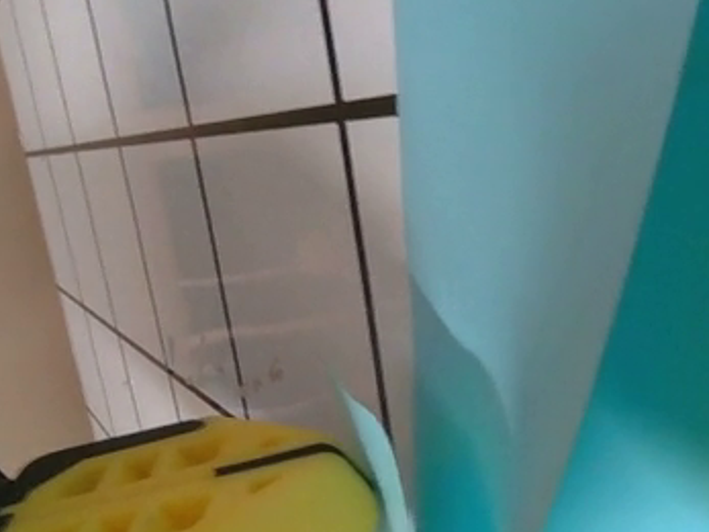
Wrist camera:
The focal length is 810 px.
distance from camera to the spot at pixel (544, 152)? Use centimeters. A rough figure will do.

11 cm

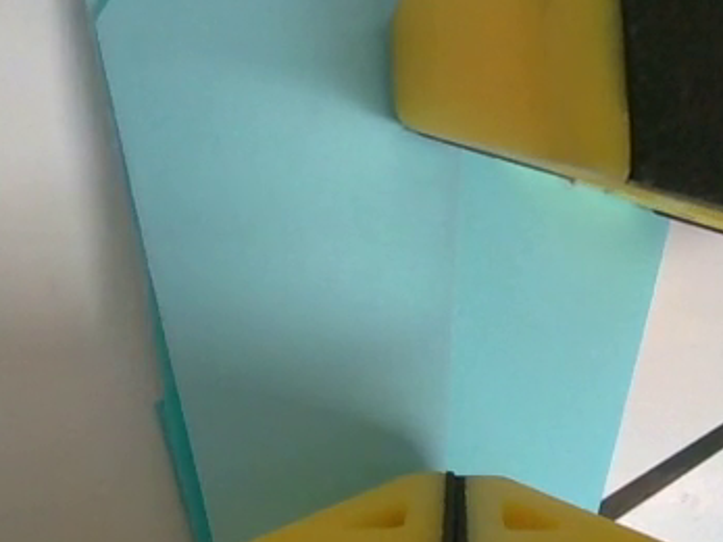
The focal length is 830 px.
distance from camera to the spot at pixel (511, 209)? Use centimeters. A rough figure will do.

12 cm

